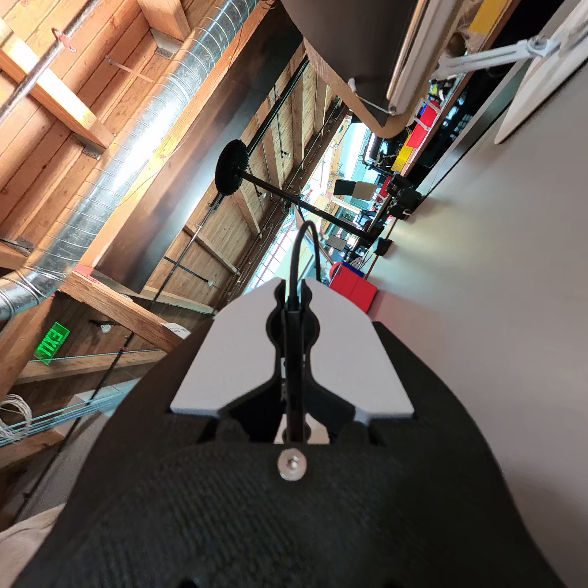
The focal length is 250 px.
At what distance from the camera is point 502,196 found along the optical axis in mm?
238

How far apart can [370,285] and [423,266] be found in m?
0.206

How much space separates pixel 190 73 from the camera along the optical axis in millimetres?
2058

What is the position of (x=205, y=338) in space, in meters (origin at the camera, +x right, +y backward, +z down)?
(-0.031, -0.087, 0.016)

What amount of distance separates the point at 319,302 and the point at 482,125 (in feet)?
1.828

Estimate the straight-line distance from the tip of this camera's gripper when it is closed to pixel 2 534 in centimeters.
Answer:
45.1

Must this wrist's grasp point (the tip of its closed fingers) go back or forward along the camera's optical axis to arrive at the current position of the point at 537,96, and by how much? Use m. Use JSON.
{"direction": "forward", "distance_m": 0.122}

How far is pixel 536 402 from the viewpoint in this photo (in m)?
0.111

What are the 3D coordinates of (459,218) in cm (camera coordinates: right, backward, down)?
(21.2, -31.6, -9.7)

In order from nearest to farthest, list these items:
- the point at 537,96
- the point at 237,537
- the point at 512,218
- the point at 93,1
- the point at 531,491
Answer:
the point at 237,537, the point at 531,491, the point at 512,218, the point at 537,96, the point at 93,1

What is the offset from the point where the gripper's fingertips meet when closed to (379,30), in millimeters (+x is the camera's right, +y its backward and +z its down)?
(98, -137, -295)

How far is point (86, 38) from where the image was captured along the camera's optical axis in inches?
77.98

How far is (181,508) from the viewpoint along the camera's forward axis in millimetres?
44

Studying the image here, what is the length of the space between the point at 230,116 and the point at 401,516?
3.285m

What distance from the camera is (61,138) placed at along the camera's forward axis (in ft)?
7.023

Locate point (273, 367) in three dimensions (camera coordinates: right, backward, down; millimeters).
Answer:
(-6, -76, 23)

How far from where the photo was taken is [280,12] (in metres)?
2.786

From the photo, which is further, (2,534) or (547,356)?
(2,534)

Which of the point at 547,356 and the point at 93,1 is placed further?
the point at 93,1

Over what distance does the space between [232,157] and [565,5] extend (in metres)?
1.811

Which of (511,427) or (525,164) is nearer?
(511,427)

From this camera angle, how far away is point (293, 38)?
273.3cm

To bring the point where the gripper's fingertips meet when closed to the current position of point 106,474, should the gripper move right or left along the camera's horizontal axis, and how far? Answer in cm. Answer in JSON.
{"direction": "left", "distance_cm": 3.9}

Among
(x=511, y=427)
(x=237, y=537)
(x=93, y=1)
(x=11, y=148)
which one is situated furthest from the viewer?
(x=11, y=148)

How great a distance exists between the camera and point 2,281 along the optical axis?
170.6 centimetres

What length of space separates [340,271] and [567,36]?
1.475ft

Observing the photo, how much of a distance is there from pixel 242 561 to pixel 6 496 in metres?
6.050
